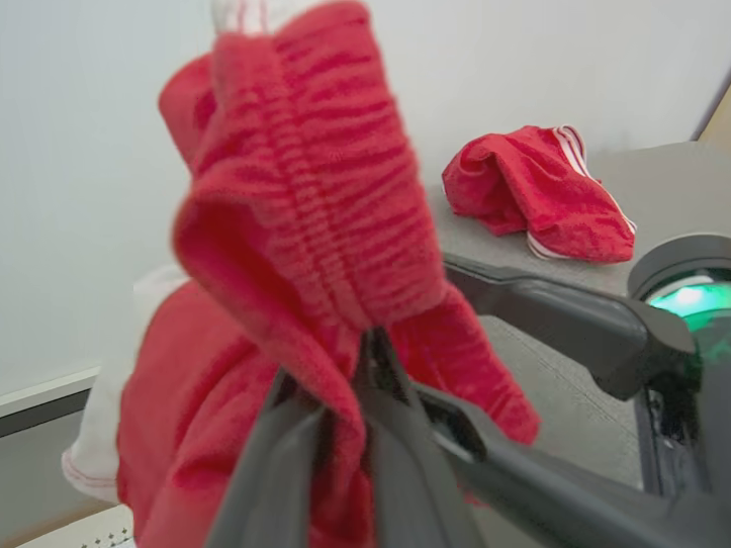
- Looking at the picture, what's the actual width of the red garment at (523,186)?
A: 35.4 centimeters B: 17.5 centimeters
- B
